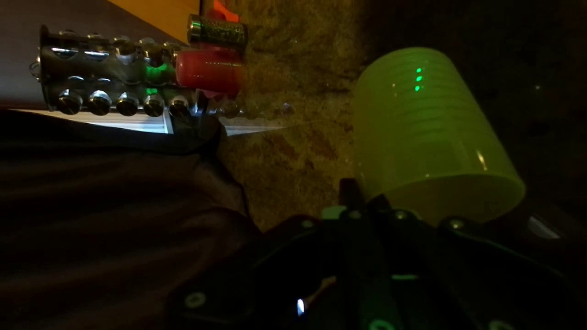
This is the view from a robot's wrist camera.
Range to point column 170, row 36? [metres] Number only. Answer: 0.872
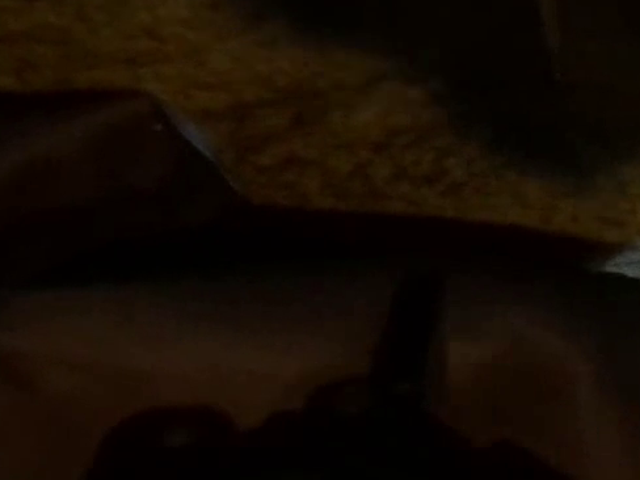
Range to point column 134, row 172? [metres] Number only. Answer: 0.340
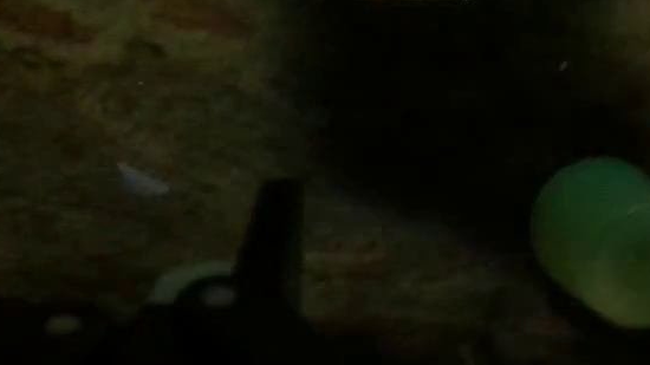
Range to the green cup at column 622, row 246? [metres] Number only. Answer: 0.394
